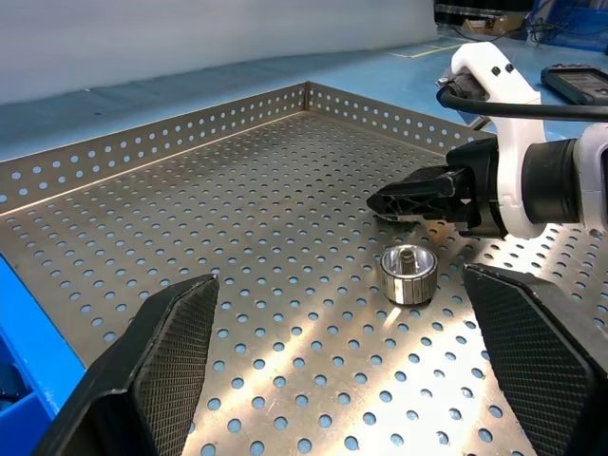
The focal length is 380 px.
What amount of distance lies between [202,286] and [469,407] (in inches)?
6.37

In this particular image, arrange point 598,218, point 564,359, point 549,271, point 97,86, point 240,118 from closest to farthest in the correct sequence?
point 564,359
point 598,218
point 549,271
point 240,118
point 97,86

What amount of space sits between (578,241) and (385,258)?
17.7cm

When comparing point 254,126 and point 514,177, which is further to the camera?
point 254,126

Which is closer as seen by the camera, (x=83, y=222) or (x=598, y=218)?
(x=598, y=218)

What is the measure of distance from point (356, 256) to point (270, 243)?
66 millimetres

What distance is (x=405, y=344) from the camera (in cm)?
21.3

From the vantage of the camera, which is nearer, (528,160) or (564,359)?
(564,359)

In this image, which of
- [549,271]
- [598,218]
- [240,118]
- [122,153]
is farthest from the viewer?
[240,118]

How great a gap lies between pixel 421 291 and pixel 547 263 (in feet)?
0.390

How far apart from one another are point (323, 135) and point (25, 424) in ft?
1.295

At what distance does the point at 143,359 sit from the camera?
0.065 metres

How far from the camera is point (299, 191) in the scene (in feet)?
1.162

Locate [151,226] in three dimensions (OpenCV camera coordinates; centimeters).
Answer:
(-12.1, -0.5, 30.2)

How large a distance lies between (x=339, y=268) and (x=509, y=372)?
187 millimetres

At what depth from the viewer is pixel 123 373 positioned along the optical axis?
0.062m

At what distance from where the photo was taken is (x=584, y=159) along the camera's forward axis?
19.1 cm

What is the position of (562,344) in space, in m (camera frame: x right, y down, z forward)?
(0.046, 0.020, 0.064)

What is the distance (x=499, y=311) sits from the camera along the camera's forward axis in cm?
8.6

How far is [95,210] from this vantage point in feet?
1.041

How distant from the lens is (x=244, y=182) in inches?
14.26

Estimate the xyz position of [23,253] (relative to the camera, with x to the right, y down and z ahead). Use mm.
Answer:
(-202, 15, 270)

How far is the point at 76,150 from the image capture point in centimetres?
34.1
